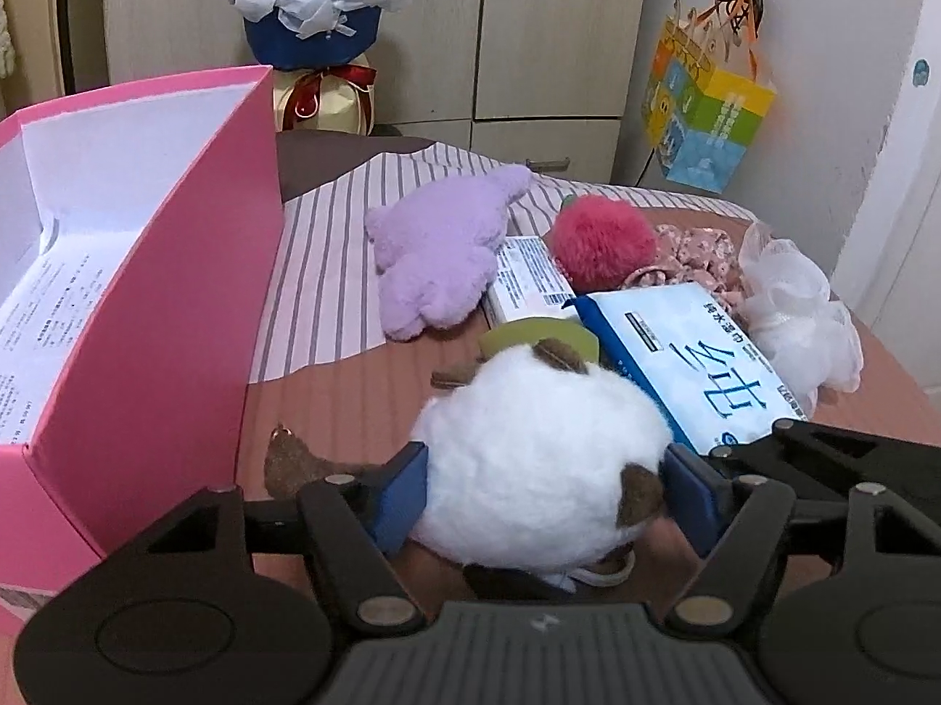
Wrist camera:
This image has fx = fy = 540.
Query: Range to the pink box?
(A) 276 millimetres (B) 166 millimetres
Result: A
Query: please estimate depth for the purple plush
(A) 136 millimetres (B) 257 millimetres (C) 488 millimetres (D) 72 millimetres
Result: B
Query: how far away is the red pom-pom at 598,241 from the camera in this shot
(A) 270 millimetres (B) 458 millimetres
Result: A
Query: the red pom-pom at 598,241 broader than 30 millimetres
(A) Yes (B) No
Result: A
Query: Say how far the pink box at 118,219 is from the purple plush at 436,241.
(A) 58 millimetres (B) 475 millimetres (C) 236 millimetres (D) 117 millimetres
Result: C
